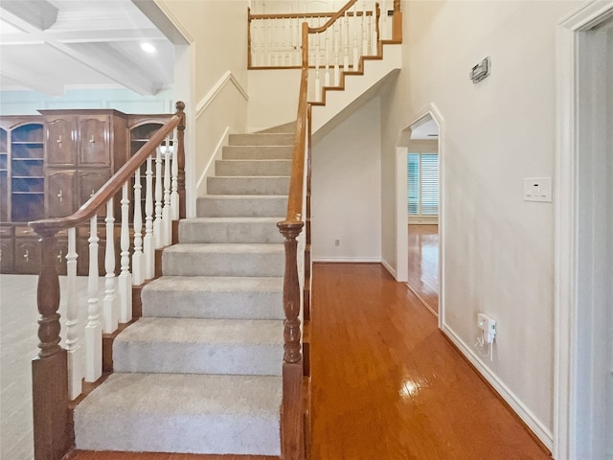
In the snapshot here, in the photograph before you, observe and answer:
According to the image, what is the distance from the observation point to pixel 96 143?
4250mm

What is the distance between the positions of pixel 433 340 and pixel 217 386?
191cm

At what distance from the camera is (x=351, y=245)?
582 cm

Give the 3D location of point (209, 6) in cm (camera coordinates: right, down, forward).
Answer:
(-91, -209, 307)

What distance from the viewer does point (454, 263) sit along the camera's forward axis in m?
2.70

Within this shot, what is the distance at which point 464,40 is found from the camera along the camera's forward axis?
239 cm

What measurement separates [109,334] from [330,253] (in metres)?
4.30

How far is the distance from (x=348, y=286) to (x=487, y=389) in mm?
2454

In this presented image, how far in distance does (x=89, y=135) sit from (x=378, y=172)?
4.32 meters

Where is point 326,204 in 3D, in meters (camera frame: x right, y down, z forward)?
(0.34, -0.44, 5.76)

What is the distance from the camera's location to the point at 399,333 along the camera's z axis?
9.59 feet

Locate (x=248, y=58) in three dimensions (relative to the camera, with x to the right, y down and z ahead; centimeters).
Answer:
(-87, -256, 493)

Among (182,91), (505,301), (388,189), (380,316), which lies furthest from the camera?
(388,189)

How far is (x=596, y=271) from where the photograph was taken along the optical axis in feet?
4.65

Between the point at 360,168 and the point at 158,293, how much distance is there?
436cm

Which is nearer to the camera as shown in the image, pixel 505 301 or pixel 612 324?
pixel 612 324

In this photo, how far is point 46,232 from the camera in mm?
1423

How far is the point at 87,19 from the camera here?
3115 millimetres

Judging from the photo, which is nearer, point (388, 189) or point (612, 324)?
point (612, 324)

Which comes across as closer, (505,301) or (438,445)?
(438,445)

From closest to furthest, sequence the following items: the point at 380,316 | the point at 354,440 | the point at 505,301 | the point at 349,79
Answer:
the point at 354,440
the point at 505,301
the point at 380,316
the point at 349,79

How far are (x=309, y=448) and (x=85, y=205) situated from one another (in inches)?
64.6

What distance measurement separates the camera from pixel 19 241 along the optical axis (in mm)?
4594
